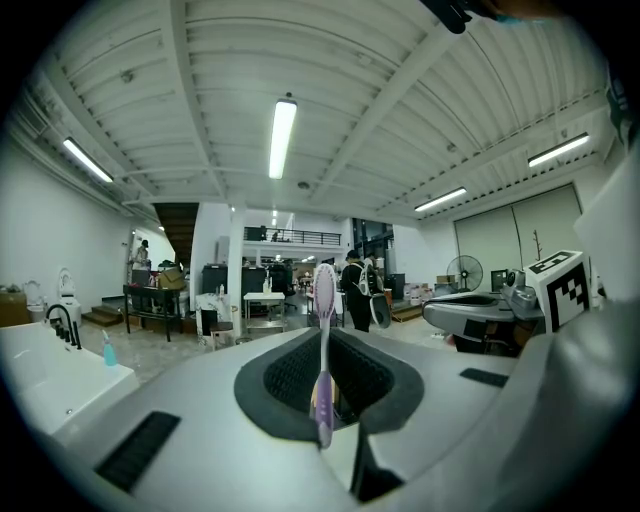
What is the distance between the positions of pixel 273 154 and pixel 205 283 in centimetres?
266.7

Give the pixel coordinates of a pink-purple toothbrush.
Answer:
[323, 395]

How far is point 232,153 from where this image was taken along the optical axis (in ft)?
5.908

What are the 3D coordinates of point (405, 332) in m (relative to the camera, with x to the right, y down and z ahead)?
(1.615, 1.513, 2.508)

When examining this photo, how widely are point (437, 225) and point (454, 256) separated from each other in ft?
3.631

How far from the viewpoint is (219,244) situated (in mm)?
3639

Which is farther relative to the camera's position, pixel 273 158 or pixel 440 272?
pixel 440 272

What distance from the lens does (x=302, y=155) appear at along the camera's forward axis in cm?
200.8

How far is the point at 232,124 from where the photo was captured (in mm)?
1320

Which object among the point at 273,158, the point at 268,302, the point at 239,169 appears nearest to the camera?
the point at 273,158

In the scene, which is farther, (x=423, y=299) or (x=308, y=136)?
(x=423, y=299)

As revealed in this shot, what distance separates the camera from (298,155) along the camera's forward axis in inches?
79.03

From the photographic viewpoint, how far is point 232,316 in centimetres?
197.5

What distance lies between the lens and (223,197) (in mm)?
2587

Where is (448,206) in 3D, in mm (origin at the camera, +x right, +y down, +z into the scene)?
(3578, -1359, 3421)

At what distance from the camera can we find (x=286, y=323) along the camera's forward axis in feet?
9.558

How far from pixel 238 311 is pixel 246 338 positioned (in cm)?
79.1

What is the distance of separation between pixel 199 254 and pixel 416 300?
18.573ft
